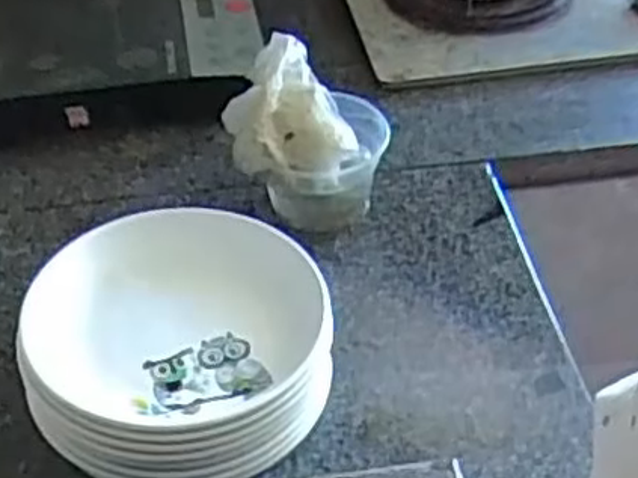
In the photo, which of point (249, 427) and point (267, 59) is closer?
point (249, 427)

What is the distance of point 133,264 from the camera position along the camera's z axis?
2.214 feet

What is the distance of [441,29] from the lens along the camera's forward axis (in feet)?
3.467

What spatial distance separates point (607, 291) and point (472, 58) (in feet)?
1.097

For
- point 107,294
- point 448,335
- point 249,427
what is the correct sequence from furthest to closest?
point 448,335 → point 107,294 → point 249,427

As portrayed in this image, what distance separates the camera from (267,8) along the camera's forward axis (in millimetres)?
1105

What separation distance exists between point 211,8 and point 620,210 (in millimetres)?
492

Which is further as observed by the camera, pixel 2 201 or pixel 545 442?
pixel 2 201

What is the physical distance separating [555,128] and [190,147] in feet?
1.177

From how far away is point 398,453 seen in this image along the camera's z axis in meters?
0.669

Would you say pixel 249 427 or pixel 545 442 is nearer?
pixel 249 427

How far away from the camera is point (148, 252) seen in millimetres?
679

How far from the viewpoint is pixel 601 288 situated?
1129mm

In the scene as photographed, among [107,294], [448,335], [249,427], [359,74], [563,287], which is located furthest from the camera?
[563,287]

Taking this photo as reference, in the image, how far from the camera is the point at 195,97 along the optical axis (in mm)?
924

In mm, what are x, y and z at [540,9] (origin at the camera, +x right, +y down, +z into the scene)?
(252, -260, 1074)

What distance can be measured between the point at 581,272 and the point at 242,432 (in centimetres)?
62.6

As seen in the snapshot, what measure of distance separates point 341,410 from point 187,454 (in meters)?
0.146

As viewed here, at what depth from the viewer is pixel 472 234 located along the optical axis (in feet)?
2.717

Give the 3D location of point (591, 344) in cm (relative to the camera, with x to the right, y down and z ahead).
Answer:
(34.1, 13.2, 119.9)

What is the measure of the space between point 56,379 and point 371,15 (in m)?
0.626

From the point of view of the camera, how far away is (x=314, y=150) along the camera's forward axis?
2.538 ft

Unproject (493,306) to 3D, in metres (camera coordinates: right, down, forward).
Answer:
(0.140, 0.054, 0.766)
